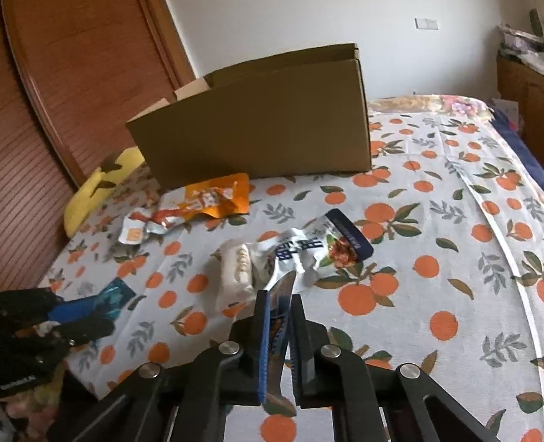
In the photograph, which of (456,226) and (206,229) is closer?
(456,226)

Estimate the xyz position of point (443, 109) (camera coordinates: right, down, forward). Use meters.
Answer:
(0.770, -0.517, 0.899)

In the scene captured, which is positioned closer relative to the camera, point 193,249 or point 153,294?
point 153,294

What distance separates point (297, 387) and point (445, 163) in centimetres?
28.2

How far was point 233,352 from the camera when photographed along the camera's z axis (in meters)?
0.07

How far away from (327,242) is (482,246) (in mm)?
130

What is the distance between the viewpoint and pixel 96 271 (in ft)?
0.89

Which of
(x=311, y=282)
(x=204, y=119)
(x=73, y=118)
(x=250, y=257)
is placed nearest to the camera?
(x=311, y=282)

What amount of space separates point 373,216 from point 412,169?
89 mm

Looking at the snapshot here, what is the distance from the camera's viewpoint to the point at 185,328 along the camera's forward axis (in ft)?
0.59

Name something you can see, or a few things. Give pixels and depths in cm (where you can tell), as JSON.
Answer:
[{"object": "teal snack packet", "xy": [110, 296], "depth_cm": 16.8}, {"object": "silver-and-orange pouch", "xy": [282, 289]}, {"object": "crumpled silver-and-blue packet", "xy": [313, 247], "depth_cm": 18.1}, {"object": "orange-and-white wrapper", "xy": [200, 204], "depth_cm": 28.2}, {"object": "cardboard box", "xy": [259, 122], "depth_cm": 25.7}, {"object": "white wrapped bar", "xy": [236, 271], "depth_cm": 19.3}]

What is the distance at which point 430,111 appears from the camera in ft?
3.02

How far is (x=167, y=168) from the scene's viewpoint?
0.34 metres

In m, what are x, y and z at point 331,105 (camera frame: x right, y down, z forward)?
(0.055, -0.110, 0.223)

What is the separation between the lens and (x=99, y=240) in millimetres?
326

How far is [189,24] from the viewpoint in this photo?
5.357 ft

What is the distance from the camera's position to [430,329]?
127mm

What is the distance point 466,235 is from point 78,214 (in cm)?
79.5
